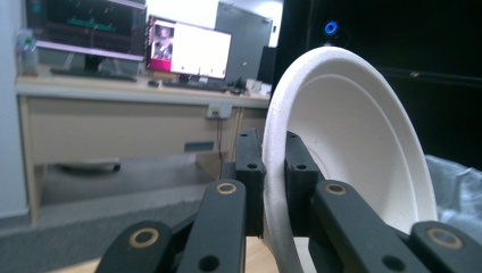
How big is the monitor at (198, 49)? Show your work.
True size ≈ 59.1 cm
Edge pixels: (147, 41), (228, 54)
Size in pixels = √((228 - 147)² + (54 - 41)²) = 82 px
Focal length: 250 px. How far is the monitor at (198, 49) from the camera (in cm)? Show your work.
Depth = focal length · true size / size in pixels = 250 · 59.1 / 82 = 180.2 cm
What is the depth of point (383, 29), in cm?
122.2
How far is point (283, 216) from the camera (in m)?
0.08
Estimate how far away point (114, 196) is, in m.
1.58
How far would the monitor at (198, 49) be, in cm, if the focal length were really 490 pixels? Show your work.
Depth = focal length · true size / size in pixels = 490 · 59.1 / 82 = 353.2 cm
